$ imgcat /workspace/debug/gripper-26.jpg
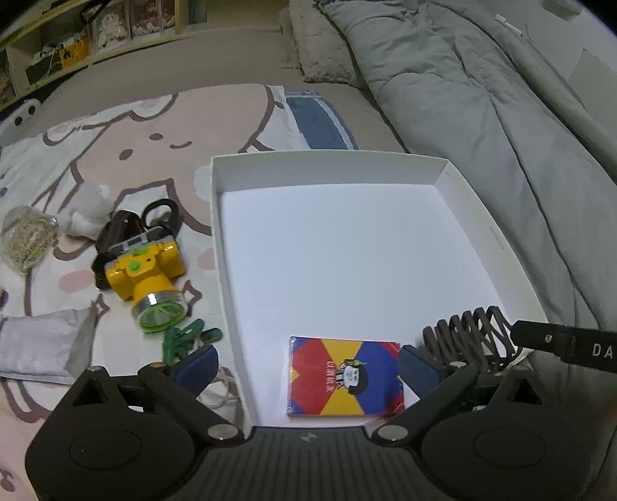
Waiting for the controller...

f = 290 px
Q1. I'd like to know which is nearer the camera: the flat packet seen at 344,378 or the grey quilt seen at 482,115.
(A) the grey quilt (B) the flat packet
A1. B

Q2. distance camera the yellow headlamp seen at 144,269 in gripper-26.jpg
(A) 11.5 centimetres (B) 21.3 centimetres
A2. B

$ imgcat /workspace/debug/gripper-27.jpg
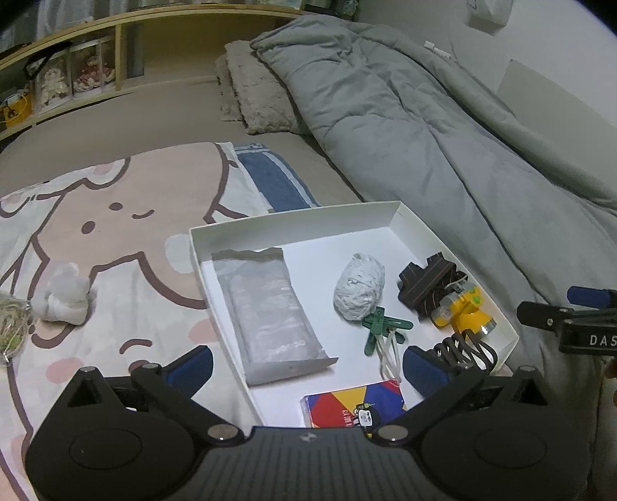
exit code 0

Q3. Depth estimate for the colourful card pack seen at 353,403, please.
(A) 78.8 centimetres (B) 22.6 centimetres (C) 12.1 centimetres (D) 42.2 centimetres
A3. B

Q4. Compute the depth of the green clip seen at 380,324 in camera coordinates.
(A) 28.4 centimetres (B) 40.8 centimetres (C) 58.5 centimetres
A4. A

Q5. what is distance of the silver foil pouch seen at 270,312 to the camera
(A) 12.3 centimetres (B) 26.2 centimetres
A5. B

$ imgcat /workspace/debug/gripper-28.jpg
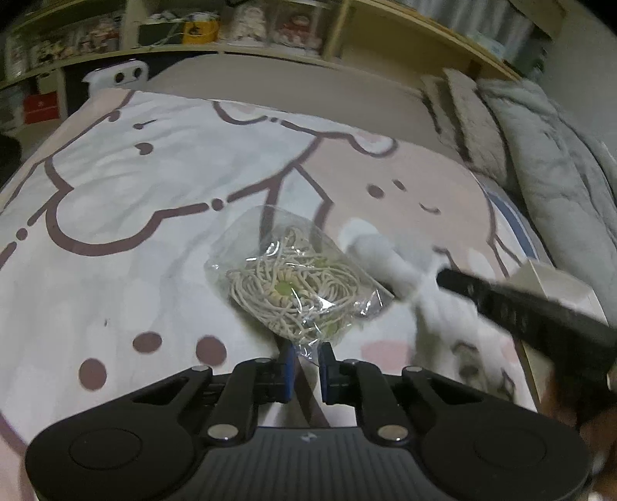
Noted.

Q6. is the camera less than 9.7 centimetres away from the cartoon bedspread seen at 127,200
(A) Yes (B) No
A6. B

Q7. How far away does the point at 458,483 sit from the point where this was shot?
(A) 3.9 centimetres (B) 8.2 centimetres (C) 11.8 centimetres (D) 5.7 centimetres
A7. A

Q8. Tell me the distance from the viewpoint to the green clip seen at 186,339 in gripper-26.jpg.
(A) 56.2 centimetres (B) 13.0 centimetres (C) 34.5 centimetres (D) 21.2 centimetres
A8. D

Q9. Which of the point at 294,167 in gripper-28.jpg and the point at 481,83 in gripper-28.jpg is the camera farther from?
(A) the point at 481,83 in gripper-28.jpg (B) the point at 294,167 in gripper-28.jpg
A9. A

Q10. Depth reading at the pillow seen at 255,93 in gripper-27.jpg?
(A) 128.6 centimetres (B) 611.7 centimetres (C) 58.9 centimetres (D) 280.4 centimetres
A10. C

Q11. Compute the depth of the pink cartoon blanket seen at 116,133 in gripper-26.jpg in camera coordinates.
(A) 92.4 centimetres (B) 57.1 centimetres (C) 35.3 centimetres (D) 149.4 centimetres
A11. C

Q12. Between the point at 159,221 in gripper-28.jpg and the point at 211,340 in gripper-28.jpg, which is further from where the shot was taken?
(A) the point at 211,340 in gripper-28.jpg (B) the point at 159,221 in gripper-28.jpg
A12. B

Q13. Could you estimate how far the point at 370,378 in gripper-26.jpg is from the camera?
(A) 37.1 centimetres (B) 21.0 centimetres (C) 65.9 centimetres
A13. B

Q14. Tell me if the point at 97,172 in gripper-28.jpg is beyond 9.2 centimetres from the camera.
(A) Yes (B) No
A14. A

